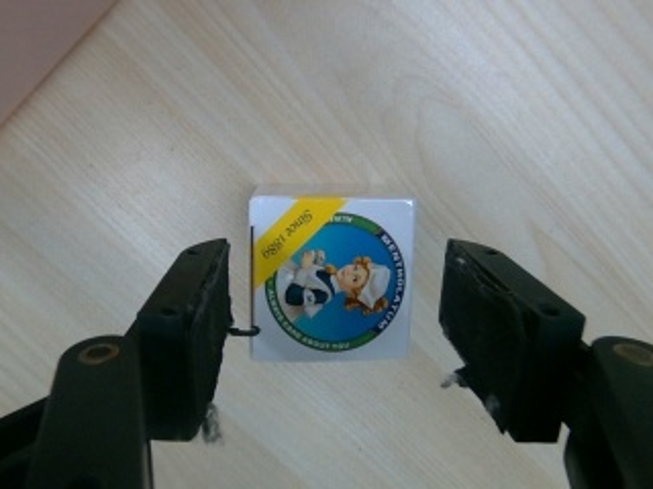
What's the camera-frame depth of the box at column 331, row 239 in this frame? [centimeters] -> 11.6
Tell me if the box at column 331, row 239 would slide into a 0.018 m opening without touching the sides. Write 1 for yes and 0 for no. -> 0
